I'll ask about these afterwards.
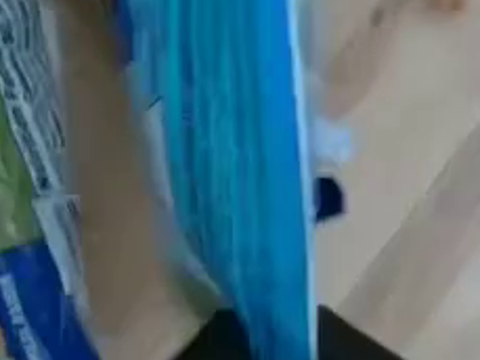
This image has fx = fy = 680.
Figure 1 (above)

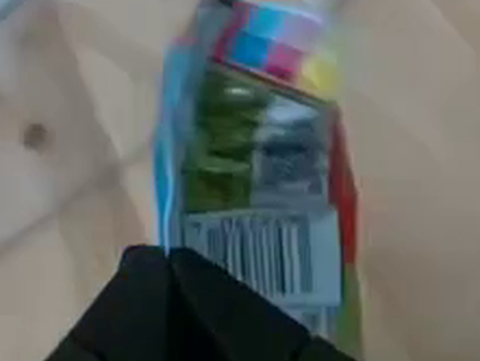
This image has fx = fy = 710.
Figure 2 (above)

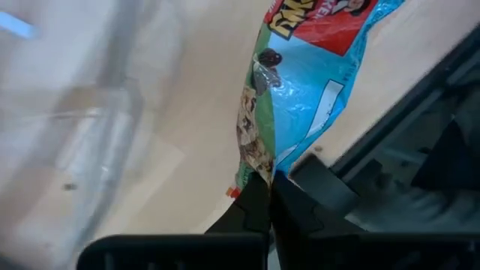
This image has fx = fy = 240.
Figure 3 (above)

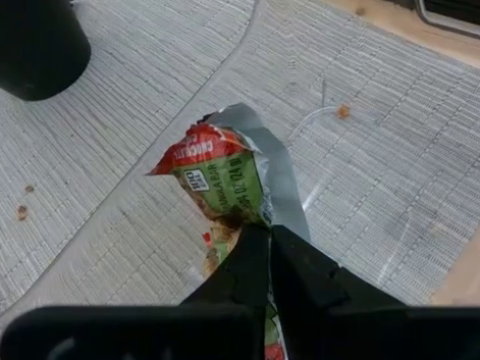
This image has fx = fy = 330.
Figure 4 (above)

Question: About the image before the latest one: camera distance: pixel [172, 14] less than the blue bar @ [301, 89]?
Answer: Nope.

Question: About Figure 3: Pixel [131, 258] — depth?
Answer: Close to 0.035 m.

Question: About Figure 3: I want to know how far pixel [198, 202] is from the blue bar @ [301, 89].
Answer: Roughly 0.146 m in a straight line.

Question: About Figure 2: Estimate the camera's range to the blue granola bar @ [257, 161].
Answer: Somewhere near 0.125 m.

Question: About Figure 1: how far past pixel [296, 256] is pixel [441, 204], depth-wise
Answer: Depth difference is 0.116 m.

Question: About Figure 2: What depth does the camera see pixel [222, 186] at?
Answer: The camera is 0.123 m from pixel [222, 186].

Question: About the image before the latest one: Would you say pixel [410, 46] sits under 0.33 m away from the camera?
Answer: Yep.

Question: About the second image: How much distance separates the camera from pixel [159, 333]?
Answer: Close to 0.074 m.

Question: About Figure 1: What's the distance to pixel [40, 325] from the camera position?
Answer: It's roughly 0.123 m from the lens.

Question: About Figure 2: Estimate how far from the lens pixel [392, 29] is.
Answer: The camera is 0.207 m from pixel [392, 29].

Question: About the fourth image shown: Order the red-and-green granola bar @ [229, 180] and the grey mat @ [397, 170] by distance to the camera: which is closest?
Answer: It's the red-and-green granola bar.

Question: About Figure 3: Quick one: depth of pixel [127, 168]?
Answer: Pixel [127, 168] sits about 0.187 m away.

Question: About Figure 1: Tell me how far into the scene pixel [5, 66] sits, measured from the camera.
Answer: Looks like 0.121 m.

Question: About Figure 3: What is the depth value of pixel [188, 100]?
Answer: It's roughly 0.173 m from the lens.

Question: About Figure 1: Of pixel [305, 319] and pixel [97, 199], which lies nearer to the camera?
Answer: That's pixel [305, 319].

